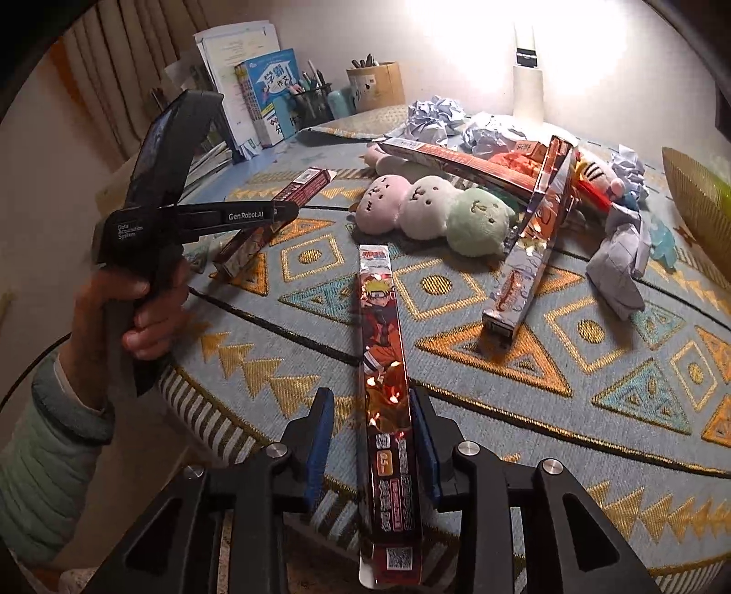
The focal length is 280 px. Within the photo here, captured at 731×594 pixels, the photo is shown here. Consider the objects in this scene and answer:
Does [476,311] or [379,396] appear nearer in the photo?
[379,396]

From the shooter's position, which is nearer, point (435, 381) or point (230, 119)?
point (435, 381)

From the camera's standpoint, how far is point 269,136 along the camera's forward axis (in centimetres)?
45.7

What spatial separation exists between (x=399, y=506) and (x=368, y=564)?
27 millimetres

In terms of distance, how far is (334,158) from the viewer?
33.8 centimetres

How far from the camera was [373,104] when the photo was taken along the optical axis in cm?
37.7

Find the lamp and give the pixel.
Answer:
(527,92)

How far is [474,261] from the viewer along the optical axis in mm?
178

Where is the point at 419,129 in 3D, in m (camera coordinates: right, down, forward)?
(0.054, -0.204, 0.243)

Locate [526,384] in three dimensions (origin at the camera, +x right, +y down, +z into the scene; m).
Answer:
(0.079, 0.031, 0.124)

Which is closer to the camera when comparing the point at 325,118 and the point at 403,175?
the point at 403,175

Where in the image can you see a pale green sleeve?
(46, 457)

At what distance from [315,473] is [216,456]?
9.9 cm

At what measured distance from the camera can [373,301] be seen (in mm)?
144

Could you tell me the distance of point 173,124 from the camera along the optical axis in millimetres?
100

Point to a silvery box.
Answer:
(525, 255)

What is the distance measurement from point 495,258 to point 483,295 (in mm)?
34

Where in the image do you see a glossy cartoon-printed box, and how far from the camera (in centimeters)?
(381, 329), 13.4 centimeters

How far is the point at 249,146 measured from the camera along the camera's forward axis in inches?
17.62

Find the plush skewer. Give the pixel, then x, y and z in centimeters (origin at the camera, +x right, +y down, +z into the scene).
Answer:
(434, 210), at (4.4, -7.4, 17.4)

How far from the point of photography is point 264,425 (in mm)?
138

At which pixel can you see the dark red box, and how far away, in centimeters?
(306,181), 25.7 centimeters

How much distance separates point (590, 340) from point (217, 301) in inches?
10.51
